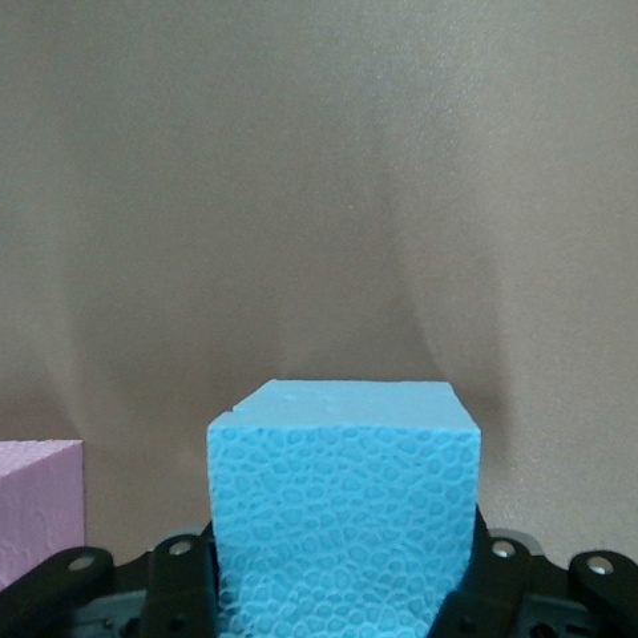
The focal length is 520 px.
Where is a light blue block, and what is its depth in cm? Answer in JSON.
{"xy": [343, 481], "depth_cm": 10.8}
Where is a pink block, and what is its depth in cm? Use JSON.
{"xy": [20, 488], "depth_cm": 14.8}
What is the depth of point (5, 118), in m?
0.174
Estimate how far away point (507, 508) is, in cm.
17.2
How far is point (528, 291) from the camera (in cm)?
17.1
